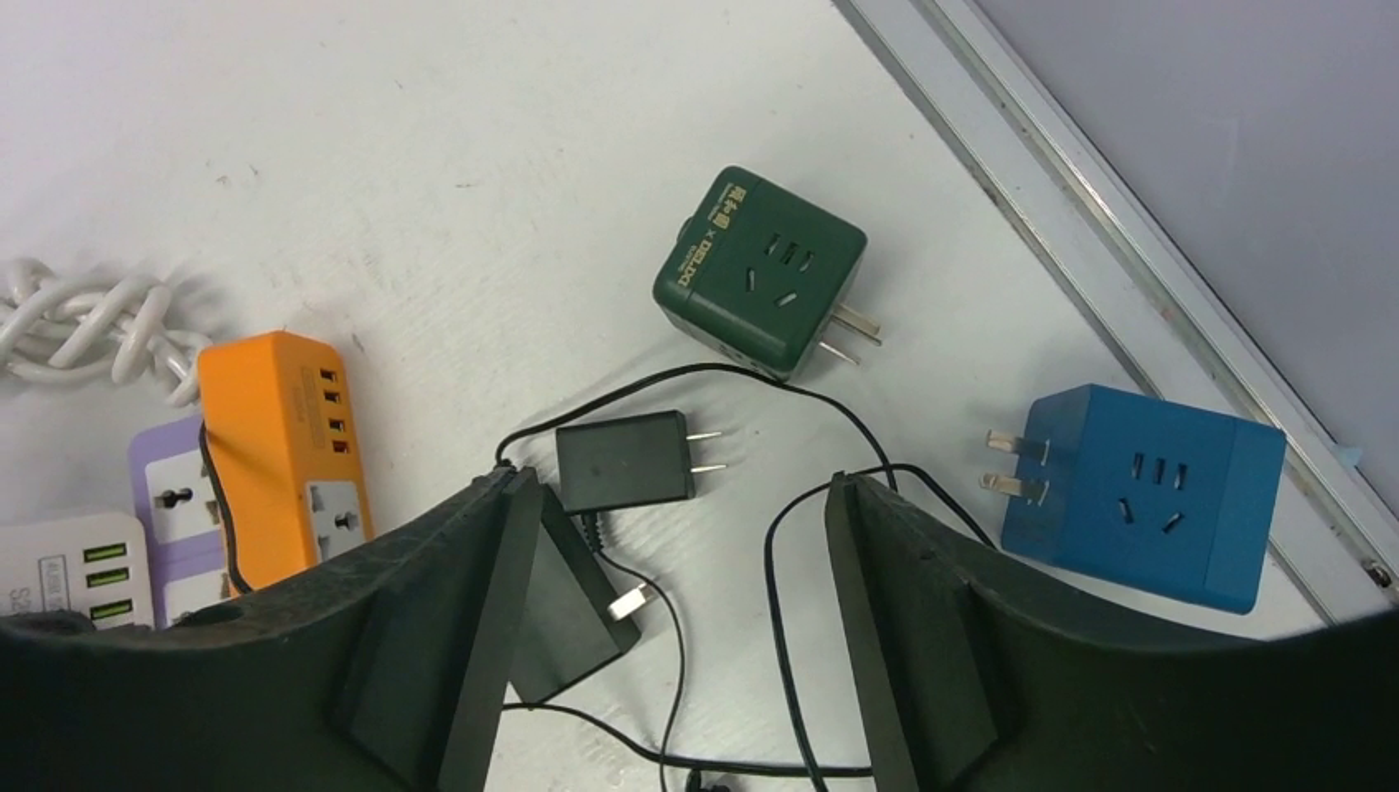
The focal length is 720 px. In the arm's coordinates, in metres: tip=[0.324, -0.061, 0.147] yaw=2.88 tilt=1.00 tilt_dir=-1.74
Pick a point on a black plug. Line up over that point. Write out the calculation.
Black plug: at (629, 469)
Where the gripper would land: (731, 481)
Offset right in the image ≈ -0.036 m
Offset up in the image ≈ 0.005 m
Image right, in the arm's axes = (cos(yaw), sin(yaw)) = (cos(2.88), sin(2.88)) = (-0.966, 0.259)
Image up, in the arm's axes = (-sin(yaw), cos(yaw)) = (-0.259, -0.966)
Move = offset right × image right + offset up × image up = -0.036 × (-0.966, 0.259) + 0.005 × (-0.259, -0.966) = (0.033, -0.014) m
New position = tip + move = (0.324, -0.061) + (0.033, -0.014) = (0.357, -0.075) m
Length of the move = √(0.033² + (-0.014)²) = 0.036 m
Already lined up (within 0.02 m)? 0.036 ≥ 0.02, so no
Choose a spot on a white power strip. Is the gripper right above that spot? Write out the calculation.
White power strip: at (70, 556)
Where the gripper would land: (731, 481)
Offset right in the image ≈ -0.257 m
Offset up in the image ≈ -0.030 m
Image right, in the arm's axes = (cos(yaw), sin(yaw)) = (cos(2.88), sin(2.88)) = (-0.966, 0.259)
Image up, in the arm's axes = (-sin(yaw), cos(yaw)) = (-0.259, -0.966)
Move = offset right × image right + offset up × image up = -0.257 × (-0.966, 0.259) + (-0.030) × (-0.259, -0.966) = (0.256, -0.038) m
New position = tip + move = (0.324, -0.061) + (0.256, -0.038) = (0.580, -0.099) m
Length of the move = √(0.256² + (-0.038)²) = 0.259 m
Lined up (within 0.02 m)? 0.259 ≥ 0.02, so no
